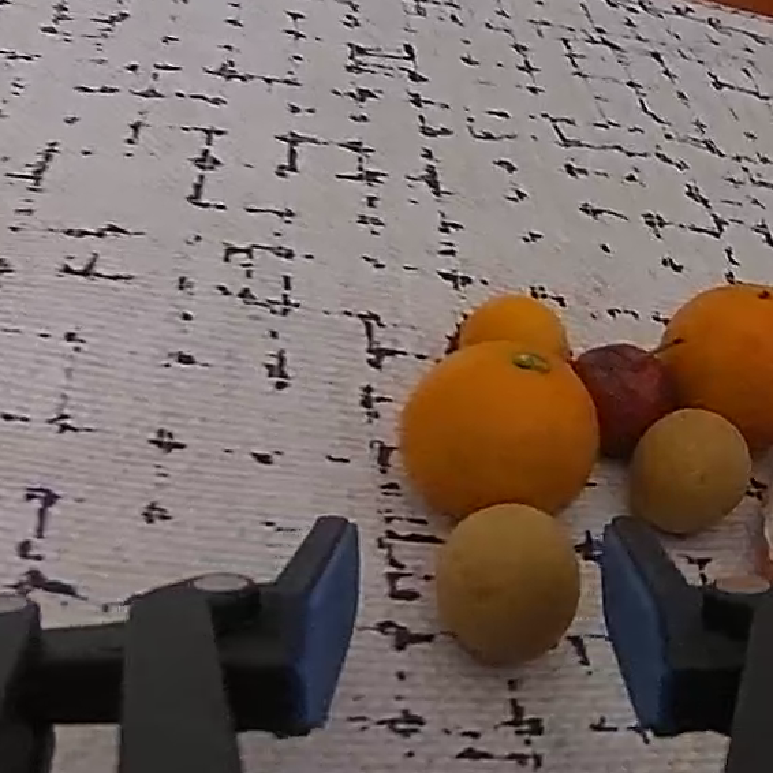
### the small yellow-brown round fruit at (507, 568) or the brown fruit at (628, 389) nearer to camera
(A) the small yellow-brown round fruit
(B) the brown fruit
A

### need width of the small yellow-brown round fruit at (507, 568)
(A) 5.0 cm
(B) 10.2 cm
(C) 2.5 cm
(D) 20.7 cm
C

### How far from the camera would you say the small orange fruit at (499, 426) is?
(A) 8.6 cm
(B) 18.7 cm
B

